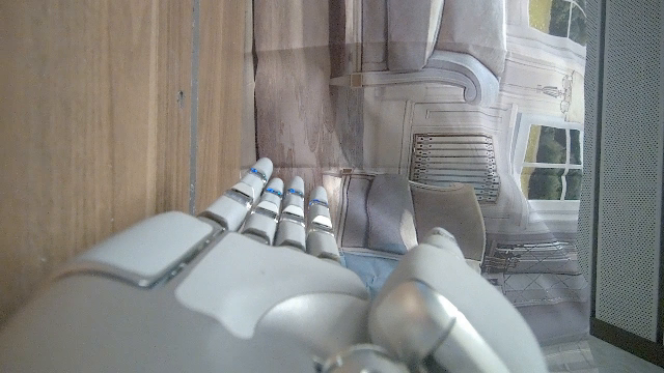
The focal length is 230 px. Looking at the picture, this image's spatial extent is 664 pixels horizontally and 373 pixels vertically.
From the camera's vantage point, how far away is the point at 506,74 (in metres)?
0.497

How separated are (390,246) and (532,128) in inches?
16.57

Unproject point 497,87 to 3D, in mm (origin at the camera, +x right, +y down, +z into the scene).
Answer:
(366, -208, 495)

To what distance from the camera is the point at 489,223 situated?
521mm

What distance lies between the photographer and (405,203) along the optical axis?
21.38 inches

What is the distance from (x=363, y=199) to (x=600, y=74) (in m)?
1.363

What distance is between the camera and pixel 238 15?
429 millimetres

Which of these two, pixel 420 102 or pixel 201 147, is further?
pixel 420 102

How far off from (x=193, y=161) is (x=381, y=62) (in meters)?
0.399

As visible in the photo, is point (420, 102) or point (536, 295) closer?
point (420, 102)

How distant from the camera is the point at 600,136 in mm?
1049

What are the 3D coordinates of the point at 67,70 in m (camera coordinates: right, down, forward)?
(-0.118, -0.051, 0.105)

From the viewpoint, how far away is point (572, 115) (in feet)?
1.862

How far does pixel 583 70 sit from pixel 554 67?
0.115 m

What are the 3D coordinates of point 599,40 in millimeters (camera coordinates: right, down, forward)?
(1230, -633, 1043)

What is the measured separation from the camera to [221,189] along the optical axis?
0.360m

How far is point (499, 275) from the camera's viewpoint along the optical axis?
1.853 feet

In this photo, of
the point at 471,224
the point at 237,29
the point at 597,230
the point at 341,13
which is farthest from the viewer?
the point at 597,230

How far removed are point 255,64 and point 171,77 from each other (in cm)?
34.8

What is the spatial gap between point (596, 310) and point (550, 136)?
108.2 cm

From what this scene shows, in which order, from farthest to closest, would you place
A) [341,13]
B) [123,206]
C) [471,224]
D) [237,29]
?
[471,224], [341,13], [237,29], [123,206]

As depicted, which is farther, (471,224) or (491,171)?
(471,224)

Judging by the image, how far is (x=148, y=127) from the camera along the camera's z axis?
0.551 feet
